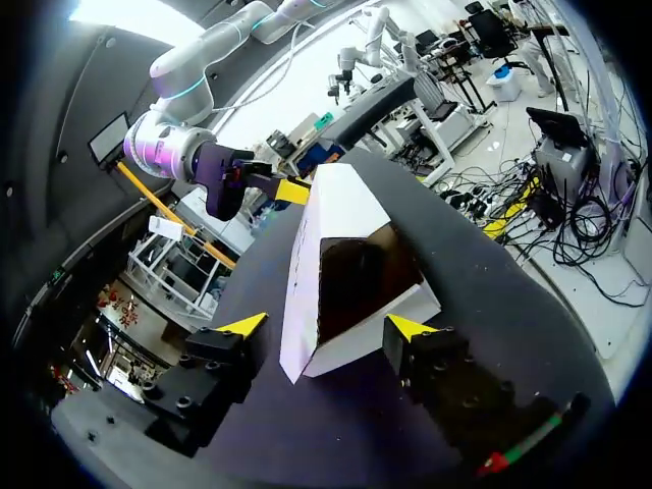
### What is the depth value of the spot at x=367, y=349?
0.159 meters

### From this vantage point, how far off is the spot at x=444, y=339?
0.078 meters

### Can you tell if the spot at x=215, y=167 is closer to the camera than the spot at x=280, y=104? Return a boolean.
true

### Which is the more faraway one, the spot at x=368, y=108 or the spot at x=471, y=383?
the spot at x=368, y=108

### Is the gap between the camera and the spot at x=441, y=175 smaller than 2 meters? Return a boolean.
true

